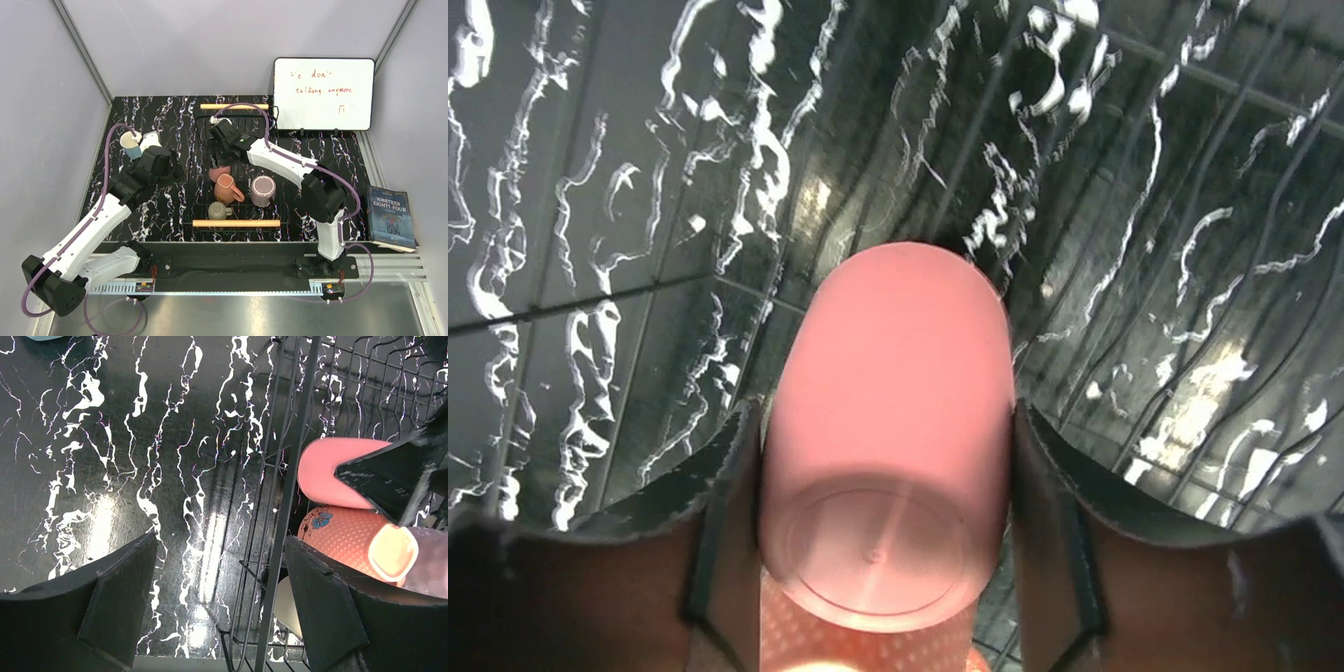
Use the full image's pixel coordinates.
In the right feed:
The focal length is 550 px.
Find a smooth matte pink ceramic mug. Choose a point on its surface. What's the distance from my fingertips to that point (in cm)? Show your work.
Where the fingertips would meet: at (895, 413), depth: about 14.9 cm
Smooth matte pink ceramic mug: at (885, 464), depth: about 10.3 cm
Ahead = object depth - fingertip depth = 10.3 - 14.9 = -4.6 cm
Right of the fingertips: about -0.1 cm
Down from the fingertips: about 0.3 cm
Straight-line distance = sqrt(ahead^2 + right^2 + down^2) = sqrt((-4.6)^2 + (-0.1)^2 + 0.3^2) = 4.6 cm
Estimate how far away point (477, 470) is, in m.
0.30
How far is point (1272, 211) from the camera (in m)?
0.21
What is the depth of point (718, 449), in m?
0.10
